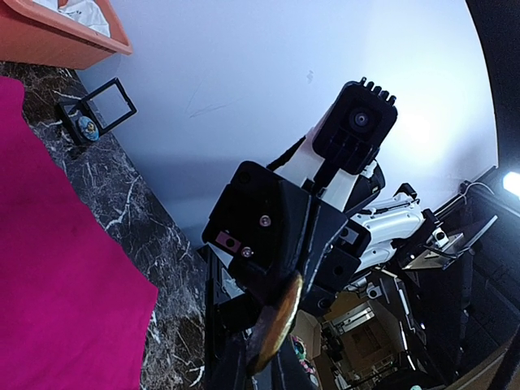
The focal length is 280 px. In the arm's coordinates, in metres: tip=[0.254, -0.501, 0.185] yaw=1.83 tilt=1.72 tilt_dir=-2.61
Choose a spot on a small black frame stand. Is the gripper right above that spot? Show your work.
Small black frame stand: pixel (73, 110)
Spot straight below the gripper: below the picture
Gap right in the picture ≈ -0.275 m
Gap up in the picture ≈ 0.273 m
Picture right, in the arm's axes = (cos(yaw), sin(yaw)) = (cos(1.83), sin(1.83)) = (-0.256, 0.967)
Picture up, in the arm's axes = (-sin(yaw), cos(yaw)) = (-0.967, -0.256)
Move = gap right × picture right + gap up × picture up = -0.275 × (-0.256, 0.967) + 0.273 × (-0.967, -0.256) = (-0.194, -0.336) m
Goal = tip + move = (0.254, -0.501) + (-0.194, -0.336) = (0.060, -0.837) m
Length of the move = √((-0.194)² + (-0.336)²) = 0.388 m
Lined up (within 0.02 m)? 0.388 ≥ 0.02, so no
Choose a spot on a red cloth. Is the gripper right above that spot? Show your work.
Red cloth: pixel (76, 301)
Spot straight below the gripper: below the picture
Gap right in the picture ≈ -0.037 m
Gap up in the picture ≈ 0.106 m
Picture right, in the arm's axes = (cos(yaw), sin(yaw)) = (cos(1.83), sin(1.83)) = (-0.256, 0.967)
Picture up, in the arm's axes = (-sin(yaw), cos(yaw)) = (-0.967, -0.256)
Move = gap right × picture right + gap up × picture up = -0.037 × (-0.256, 0.967) + 0.106 × (-0.967, -0.256) = (-0.093, -0.063) m
Goal = tip + move = (0.254, -0.501) + (-0.093, -0.063) = (0.161, -0.564) m
Length of the move = √((-0.093)² + (-0.063)²) = 0.112 m
Lined up (within 0.02 m)? 0.112 ≥ 0.02, so no
